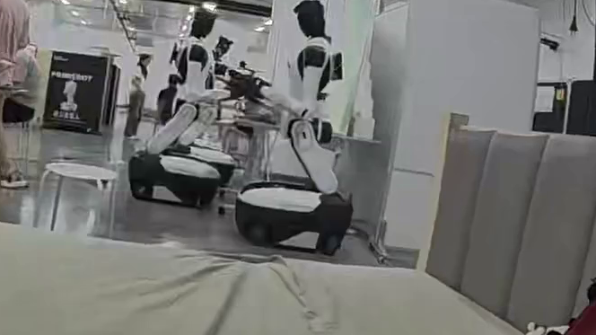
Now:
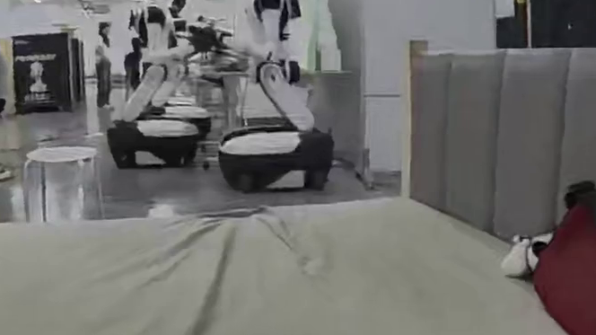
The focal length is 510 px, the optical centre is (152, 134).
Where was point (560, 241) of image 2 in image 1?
[576, 333]
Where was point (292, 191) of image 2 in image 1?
[303, 251]
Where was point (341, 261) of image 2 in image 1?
[349, 322]
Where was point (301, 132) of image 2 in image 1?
[322, 194]
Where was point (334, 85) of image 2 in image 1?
[363, 153]
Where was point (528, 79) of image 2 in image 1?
[567, 164]
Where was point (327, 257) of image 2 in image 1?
[335, 315]
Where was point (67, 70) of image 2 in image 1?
[101, 94]
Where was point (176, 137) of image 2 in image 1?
[197, 178]
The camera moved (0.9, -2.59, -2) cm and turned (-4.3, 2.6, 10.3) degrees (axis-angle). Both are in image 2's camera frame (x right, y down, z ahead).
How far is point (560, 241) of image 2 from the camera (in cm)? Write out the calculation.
Same point in image 1: (576, 333)
Lens distortion: too large to triangulate
Depth ~ 54.8 cm
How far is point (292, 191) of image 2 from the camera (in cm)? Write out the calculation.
Same point in image 1: (303, 251)
Lens distortion: too large to triangulate
Depth ~ 302.9 cm
